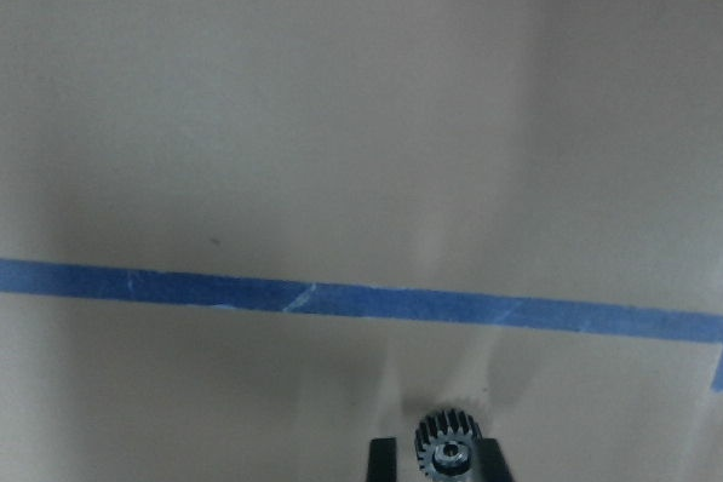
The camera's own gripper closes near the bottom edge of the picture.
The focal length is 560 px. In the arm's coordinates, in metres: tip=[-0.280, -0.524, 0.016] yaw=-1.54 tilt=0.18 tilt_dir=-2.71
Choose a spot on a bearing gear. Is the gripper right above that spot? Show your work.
Bearing gear: at (451, 446)
Where the gripper would land: (429, 454)
Gap right in the picture ≈ 0.007 m
Gap up in the picture ≈ -0.001 m
Picture right, in the arm's axes = (cos(yaw), sin(yaw)) = (cos(-1.54), sin(-1.54)) = (0.031, -1.000)
Picture up, in the arm's axes = (-sin(yaw), cos(yaw)) = (1.000, 0.031)
Move = gap right · picture right + gap up · picture up = 0.007 · (0.031, -1.000) + (-0.001) · (1.000, 0.031) = (-0.001, -0.007) m
Goal = tip + move = (-0.280, -0.524) + (-0.001, -0.007) = (-0.281, -0.531) m
Distance to move = √((-0.001)² + (-0.007)²) = 0.007 m
Lined up (within 0.02 m)? 0.007 < 0.02, so yes
